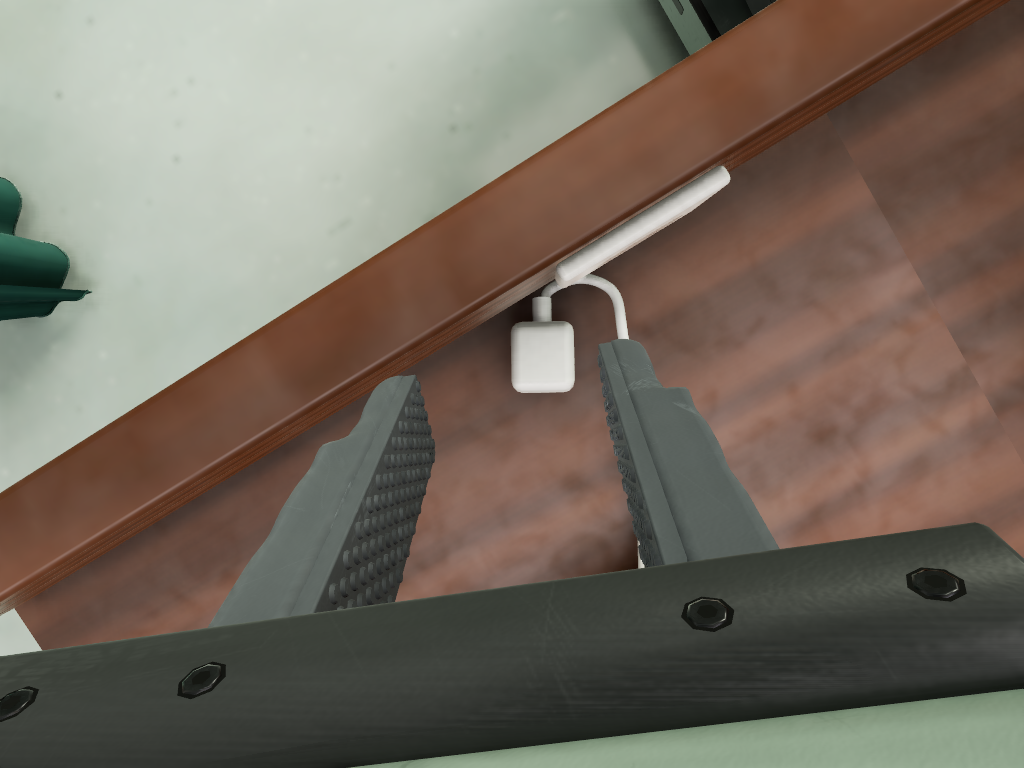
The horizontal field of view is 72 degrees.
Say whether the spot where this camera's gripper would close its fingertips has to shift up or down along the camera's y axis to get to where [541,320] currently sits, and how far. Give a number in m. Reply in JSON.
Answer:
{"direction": "up", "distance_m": 0.041}

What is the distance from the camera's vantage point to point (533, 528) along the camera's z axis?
17.56 inches

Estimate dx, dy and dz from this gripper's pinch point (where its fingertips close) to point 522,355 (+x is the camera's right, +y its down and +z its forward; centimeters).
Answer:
(0.5, -2.0, 20.7)

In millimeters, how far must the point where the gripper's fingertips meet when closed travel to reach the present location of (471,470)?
265

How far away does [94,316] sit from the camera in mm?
1327

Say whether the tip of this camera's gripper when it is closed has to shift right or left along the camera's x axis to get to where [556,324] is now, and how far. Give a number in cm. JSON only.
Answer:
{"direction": "right", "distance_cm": 2.5}

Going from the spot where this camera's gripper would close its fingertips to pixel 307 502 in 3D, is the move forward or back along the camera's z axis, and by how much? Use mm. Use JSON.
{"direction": "back", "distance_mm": 61}

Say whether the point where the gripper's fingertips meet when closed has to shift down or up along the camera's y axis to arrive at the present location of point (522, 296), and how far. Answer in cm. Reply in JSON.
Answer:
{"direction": "up", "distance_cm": 5.5}

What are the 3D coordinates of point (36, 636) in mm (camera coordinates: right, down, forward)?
(-322, 171, 473)

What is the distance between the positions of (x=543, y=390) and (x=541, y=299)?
0.171ft

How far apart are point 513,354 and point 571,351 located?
0.108 feet

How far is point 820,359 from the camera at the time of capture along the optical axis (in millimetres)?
425

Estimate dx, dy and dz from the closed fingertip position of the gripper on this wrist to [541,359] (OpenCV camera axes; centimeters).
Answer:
(1.6, -1.8, 20.7)

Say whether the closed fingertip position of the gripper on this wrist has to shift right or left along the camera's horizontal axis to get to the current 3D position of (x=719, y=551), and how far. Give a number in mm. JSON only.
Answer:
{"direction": "right", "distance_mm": 26}

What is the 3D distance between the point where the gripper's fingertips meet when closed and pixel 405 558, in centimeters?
5.6

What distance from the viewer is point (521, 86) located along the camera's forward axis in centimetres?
124.0

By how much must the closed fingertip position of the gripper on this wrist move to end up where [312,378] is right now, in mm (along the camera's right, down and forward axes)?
(-85, -7, 111)

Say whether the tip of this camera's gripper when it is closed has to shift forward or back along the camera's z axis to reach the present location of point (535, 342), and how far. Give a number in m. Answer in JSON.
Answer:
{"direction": "forward", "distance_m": 0.208}

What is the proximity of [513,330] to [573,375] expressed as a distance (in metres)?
0.042

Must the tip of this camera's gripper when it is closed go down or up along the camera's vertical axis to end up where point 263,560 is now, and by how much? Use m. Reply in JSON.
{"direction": "down", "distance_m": 0.023}
